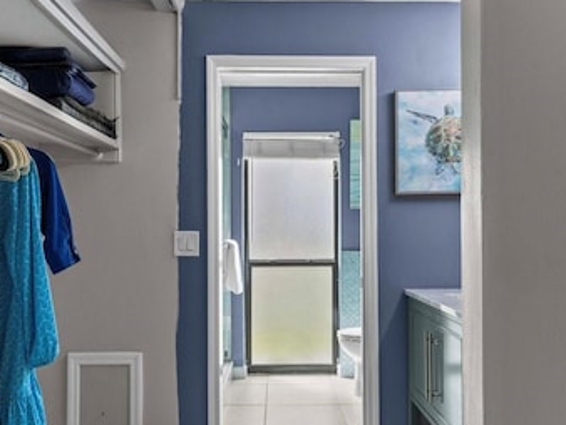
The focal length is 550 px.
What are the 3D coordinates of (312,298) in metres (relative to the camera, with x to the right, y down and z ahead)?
(0.25, 0.73, 4.64)

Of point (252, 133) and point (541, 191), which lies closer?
point (541, 191)

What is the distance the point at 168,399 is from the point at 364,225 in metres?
1.31

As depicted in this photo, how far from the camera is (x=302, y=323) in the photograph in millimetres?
4604

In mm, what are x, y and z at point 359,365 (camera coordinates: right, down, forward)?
(519, 1046, 3754)

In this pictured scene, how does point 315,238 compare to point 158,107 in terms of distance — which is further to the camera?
point 315,238

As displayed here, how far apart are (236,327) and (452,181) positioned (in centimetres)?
236

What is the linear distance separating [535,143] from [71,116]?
5.63 feet

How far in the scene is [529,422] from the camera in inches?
43.6

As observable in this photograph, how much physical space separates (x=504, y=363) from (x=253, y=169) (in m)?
3.66

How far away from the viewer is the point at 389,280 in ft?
9.22

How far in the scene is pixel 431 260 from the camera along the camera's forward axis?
283 cm

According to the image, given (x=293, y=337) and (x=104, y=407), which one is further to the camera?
(x=293, y=337)

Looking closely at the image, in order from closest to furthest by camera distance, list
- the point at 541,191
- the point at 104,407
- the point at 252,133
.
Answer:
the point at 541,191
the point at 104,407
the point at 252,133

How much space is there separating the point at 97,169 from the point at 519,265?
85.7 inches

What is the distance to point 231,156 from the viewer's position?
4584 mm

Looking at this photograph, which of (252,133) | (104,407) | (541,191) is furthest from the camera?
(252,133)

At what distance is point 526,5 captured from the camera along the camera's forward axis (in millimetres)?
1137

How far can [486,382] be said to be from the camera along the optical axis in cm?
110

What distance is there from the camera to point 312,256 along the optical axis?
466 cm

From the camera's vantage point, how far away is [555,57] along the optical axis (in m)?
1.14

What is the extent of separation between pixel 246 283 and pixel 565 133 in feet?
12.0

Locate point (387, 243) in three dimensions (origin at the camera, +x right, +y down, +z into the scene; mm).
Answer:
(534, 160, 2824)
